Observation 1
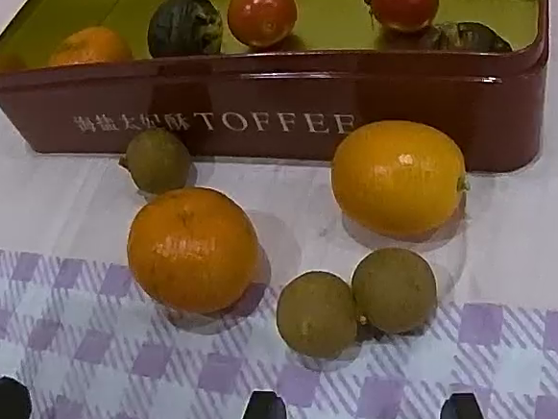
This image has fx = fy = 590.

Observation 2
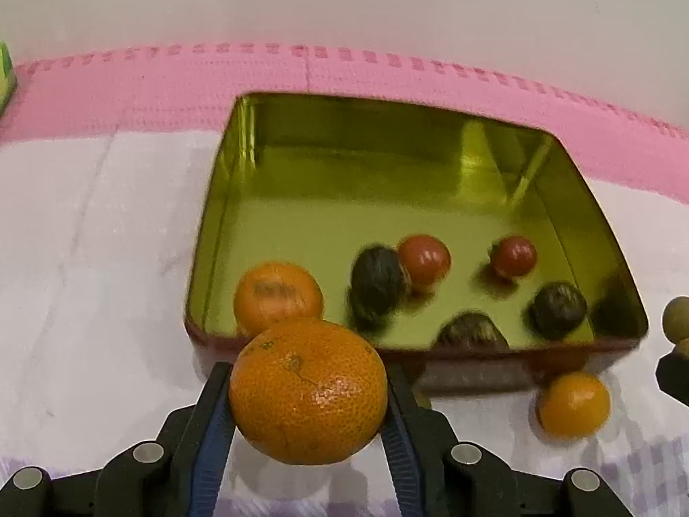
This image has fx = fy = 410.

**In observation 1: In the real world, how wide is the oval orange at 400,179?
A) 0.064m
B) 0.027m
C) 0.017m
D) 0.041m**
D

